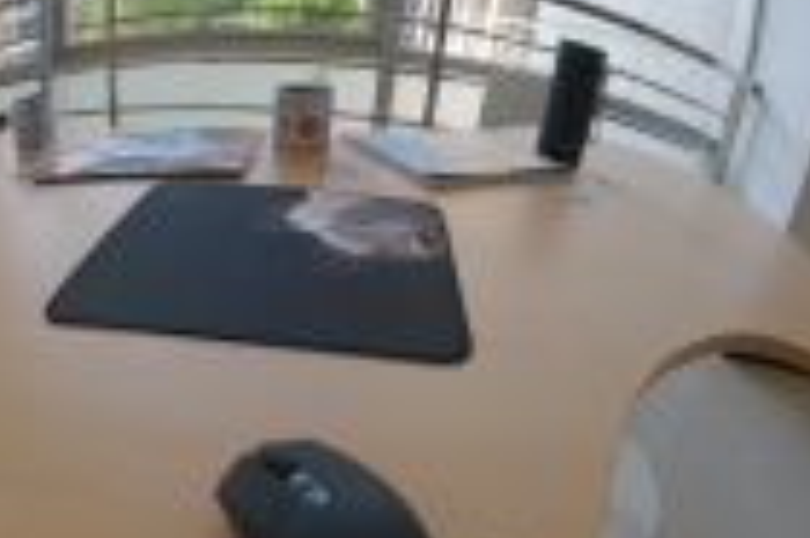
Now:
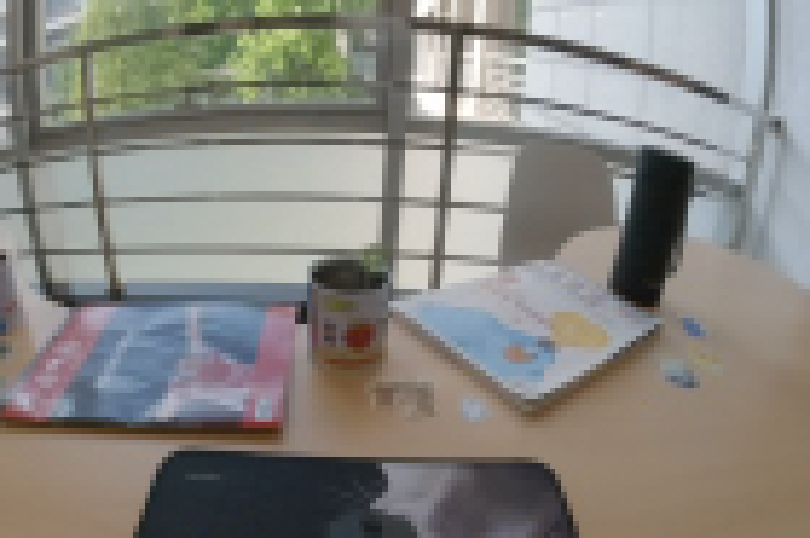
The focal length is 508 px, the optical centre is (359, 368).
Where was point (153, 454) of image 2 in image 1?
[138, 189]
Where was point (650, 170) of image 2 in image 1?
[568, 56]
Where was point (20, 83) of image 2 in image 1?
[49, 4]
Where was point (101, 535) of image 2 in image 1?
[100, 218]
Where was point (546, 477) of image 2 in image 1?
[431, 210]
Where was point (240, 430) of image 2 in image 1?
[212, 175]
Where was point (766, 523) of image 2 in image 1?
[637, 279]
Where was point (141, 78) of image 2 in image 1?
[162, 2]
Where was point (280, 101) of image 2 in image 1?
[288, 30]
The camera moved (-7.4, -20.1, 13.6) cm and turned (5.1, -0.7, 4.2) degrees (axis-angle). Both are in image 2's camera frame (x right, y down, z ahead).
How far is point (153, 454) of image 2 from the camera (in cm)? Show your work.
In image 1: (138, 189)
Lens distortion: too large to triangulate
Depth ≈ 36.8 cm
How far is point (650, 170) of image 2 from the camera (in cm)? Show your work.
In image 1: (568, 56)
Lens distortion: too large to triangulate
Depth ≈ 52.6 cm
